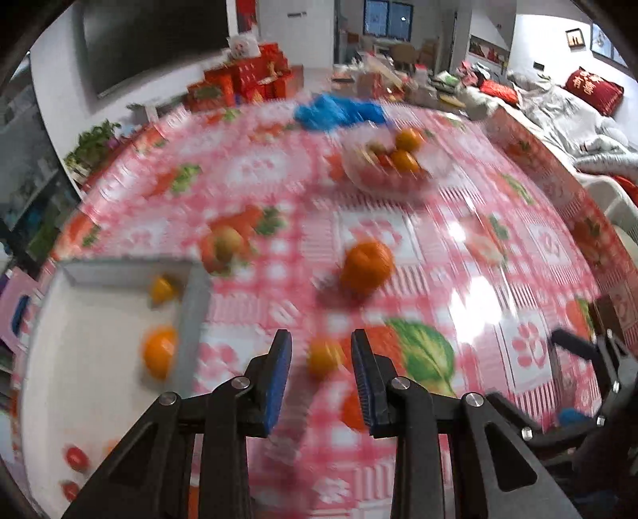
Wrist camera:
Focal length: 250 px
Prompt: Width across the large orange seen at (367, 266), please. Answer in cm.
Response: 3.4 cm.

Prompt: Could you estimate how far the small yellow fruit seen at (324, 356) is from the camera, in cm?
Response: 14.1 cm.

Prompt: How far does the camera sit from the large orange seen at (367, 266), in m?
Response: 0.166 m.

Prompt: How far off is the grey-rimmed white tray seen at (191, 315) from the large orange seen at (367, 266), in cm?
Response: 12.4 cm.

